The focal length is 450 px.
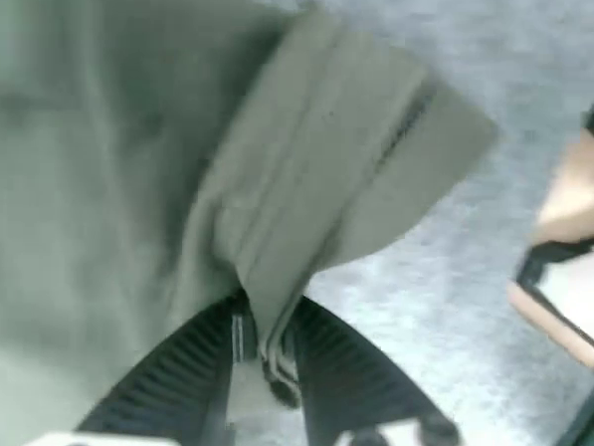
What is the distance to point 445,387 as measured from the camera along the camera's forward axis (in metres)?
0.185

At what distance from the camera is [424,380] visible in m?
0.181

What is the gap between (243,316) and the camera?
120 millimetres

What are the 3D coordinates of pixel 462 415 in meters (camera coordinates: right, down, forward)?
(0.071, 0.083, 0.199)

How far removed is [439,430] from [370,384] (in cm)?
1.7

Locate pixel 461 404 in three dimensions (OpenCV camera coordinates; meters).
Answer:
(0.069, 0.076, 0.193)

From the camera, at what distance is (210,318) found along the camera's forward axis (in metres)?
0.114

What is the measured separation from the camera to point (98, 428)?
79 millimetres

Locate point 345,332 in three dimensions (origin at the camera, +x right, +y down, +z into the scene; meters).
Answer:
(0.012, 0.026, 0.109)

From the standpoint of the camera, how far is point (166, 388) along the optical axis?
0.090 meters

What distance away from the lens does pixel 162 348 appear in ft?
0.331

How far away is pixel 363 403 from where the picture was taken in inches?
3.43

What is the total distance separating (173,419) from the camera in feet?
0.273
